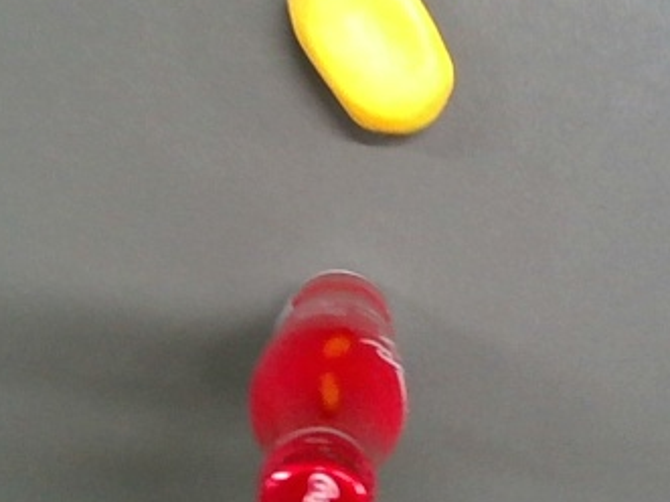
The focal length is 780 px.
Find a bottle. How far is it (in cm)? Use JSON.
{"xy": [326, 405], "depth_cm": 20.0}
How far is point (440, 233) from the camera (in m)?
0.347
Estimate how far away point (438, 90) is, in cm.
30.7
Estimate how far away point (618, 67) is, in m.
0.340
